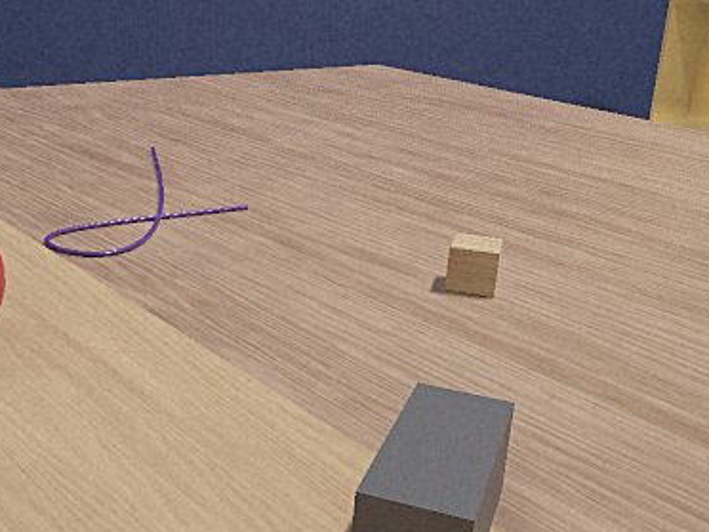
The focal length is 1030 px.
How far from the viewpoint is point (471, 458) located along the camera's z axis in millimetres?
318

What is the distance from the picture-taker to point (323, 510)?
0.345 m

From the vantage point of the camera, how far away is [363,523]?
0.296 m

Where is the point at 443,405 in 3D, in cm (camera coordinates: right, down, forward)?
(2.9, 4.6, 35.0)

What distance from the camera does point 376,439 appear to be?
15.70 inches

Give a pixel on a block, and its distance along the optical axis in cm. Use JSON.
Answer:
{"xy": [429, 504], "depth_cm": 29.1}

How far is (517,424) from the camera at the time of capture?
42.3 cm

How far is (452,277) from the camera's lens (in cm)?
56.0

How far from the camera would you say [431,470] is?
309 mm

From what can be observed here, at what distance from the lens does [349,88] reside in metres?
1.186
